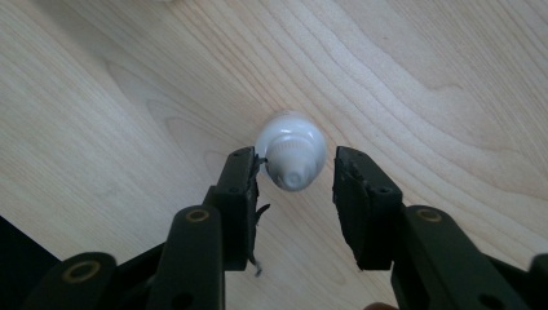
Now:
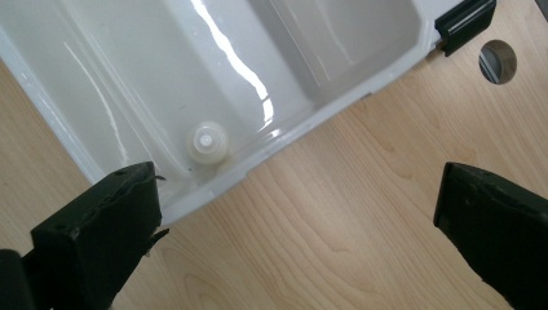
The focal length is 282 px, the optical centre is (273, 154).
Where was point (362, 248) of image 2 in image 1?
[480, 75]
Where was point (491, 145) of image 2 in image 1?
out of view
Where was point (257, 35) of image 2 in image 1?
out of view
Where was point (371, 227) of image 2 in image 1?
[498, 35]
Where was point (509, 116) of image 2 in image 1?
out of view
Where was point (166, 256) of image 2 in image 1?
[168, 127]
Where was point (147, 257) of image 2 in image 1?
[145, 131]
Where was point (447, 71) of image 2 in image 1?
out of view
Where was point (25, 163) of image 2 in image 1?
out of view
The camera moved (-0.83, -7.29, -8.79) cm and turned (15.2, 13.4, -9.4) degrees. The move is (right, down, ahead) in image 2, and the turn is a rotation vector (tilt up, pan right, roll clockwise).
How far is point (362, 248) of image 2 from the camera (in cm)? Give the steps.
In image 1: (480, 75)
Lens distortion: small
Without the rotation = (480, 75) rotated by (-15.2, -13.4, 9.4) degrees = (392, 181)
Shift in y = 181 - 248 = -67 px
Pixels from centre = 181 - 154 = 27 px
Depth = (focal length * move down - pixels from centre * move ahead) / shift = (282 * (-7.29) - 27 * (-8.79)) / (-67) = (-2055.78 - (-237.33)) / (-67) = -1818.45 / (-67) = 27.1 cm
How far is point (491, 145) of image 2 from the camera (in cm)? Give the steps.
In image 1: out of view, so can't triangulate
Estimated depth ≈ 29.9 cm
